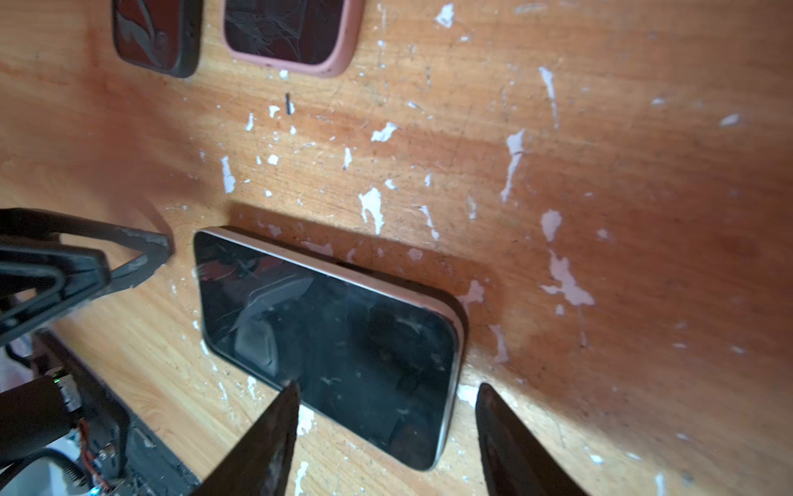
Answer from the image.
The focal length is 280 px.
Before approaching the pink case at (331, 67), the arm must first move 2.1 cm left and 9.5 cm up.
In the plane normal to the approach direction, the tool must move to align with the dark phone case at (155, 26) by 12.9 cm left and 11.8 cm up.
